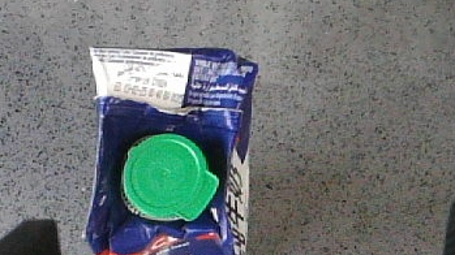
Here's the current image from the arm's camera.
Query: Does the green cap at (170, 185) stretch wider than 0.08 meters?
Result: no
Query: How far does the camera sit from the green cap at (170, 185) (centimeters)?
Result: 23.3
